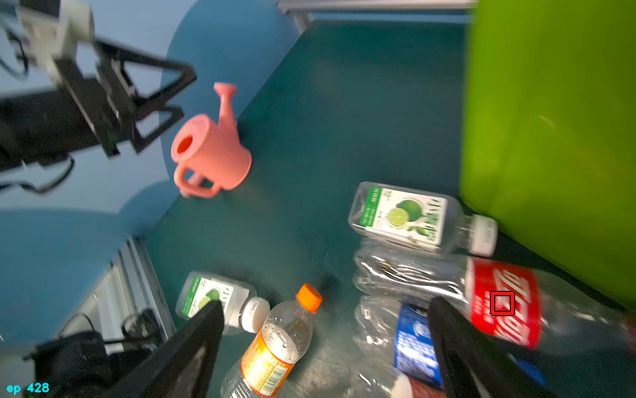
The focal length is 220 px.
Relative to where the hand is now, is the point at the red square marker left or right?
Right for the point at the red square marker.

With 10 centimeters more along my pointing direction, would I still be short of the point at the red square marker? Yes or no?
No

